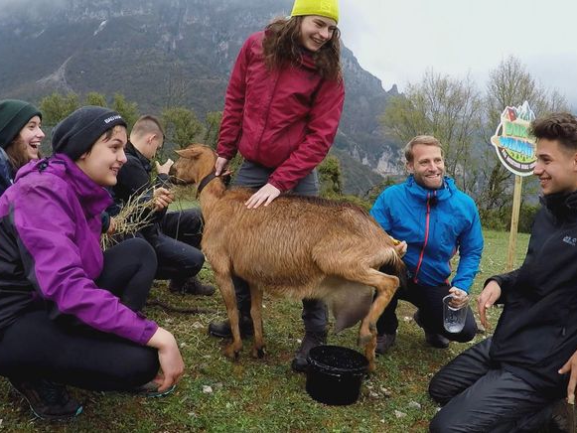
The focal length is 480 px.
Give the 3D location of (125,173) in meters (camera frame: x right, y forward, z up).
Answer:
(-1.77, 5.45, 0.47)

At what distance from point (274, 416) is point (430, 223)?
8.51 feet

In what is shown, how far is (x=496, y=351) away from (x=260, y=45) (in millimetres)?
3455

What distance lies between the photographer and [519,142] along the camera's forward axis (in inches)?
391

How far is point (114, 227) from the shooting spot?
14.8 feet

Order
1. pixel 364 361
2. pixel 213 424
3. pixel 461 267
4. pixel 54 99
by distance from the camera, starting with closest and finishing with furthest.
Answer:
pixel 213 424 → pixel 364 361 → pixel 461 267 → pixel 54 99

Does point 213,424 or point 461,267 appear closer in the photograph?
point 213,424

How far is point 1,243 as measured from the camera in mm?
2788

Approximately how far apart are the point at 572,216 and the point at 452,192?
1.74m

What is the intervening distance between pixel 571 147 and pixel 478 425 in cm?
224

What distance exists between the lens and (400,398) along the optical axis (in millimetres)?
4354

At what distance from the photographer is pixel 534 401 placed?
3607mm

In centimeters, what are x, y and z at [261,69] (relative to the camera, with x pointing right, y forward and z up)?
(-24, 449, 136)

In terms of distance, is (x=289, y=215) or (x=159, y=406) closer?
(x=159, y=406)

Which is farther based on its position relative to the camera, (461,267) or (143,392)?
(461,267)

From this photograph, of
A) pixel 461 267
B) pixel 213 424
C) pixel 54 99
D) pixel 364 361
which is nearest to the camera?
pixel 213 424

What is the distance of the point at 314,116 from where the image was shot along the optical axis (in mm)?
4546

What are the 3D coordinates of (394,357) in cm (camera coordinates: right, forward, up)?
(117, 524, -154)

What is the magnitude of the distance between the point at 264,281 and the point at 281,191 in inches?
33.8

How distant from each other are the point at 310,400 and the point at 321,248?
1291 millimetres

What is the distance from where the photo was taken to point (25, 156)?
14.2ft

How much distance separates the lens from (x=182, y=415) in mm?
3668

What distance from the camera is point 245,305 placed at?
5.18m
